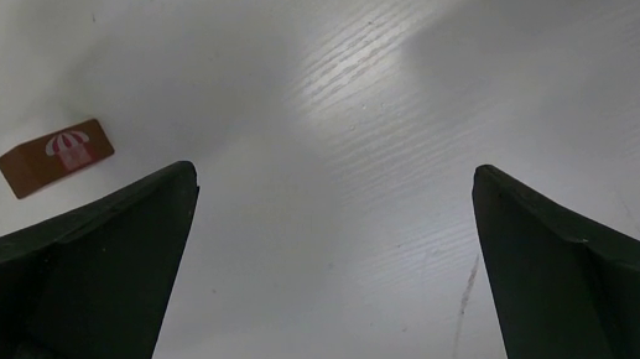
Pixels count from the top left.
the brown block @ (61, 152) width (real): 1.1 inches
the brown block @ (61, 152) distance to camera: 12.4 inches
